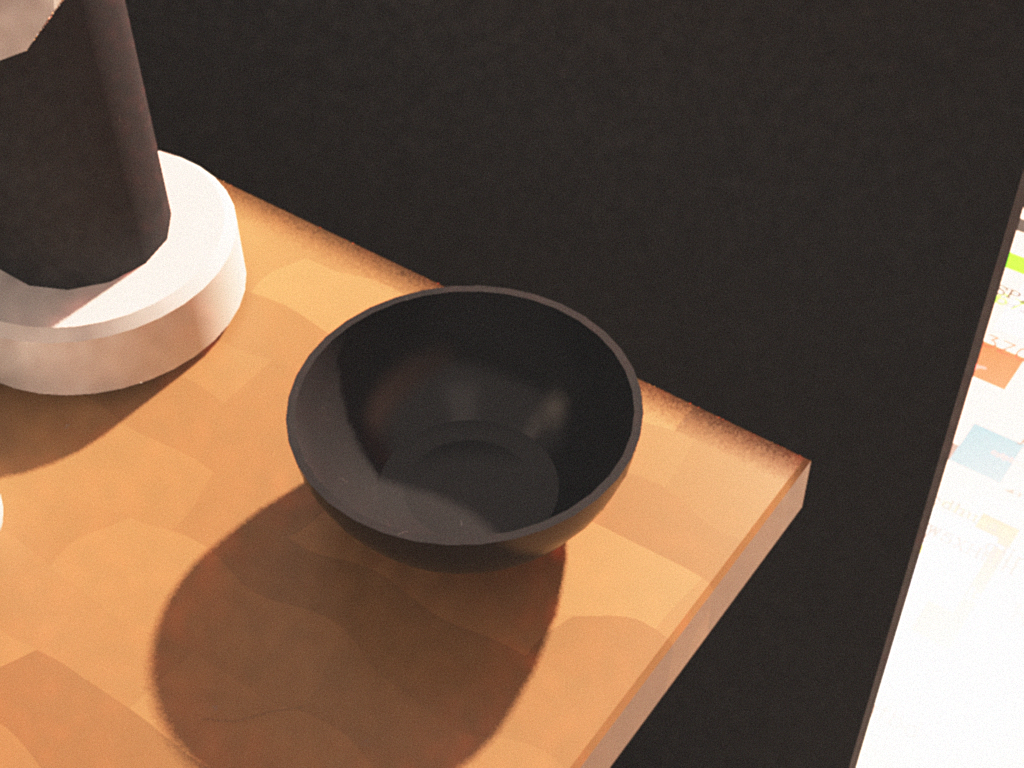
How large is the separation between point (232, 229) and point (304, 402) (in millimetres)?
109

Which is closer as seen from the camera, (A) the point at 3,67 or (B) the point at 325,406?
(A) the point at 3,67

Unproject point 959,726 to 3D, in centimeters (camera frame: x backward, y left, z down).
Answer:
(-114.7, -34.3, 26.3)

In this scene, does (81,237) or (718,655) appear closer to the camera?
(81,237)

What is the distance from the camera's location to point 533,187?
0.774 metres

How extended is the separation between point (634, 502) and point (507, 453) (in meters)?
0.049

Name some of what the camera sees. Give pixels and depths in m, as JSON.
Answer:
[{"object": "bowl", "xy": [465, 426], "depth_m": 0.547}]

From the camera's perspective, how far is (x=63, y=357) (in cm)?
54.7

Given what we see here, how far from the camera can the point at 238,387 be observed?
1.866ft

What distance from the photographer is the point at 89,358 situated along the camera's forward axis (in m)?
0.549

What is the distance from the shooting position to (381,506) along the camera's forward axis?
52.0 cm

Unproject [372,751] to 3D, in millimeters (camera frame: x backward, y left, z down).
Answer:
(-459, 43, 113)

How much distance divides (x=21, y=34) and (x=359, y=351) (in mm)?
154

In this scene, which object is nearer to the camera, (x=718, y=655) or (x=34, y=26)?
(x=34, y=26)

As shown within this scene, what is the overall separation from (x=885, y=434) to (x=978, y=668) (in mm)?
529

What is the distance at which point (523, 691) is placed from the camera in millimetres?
473

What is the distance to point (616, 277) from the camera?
77.8 cm

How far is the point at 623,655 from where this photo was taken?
0.482 meters
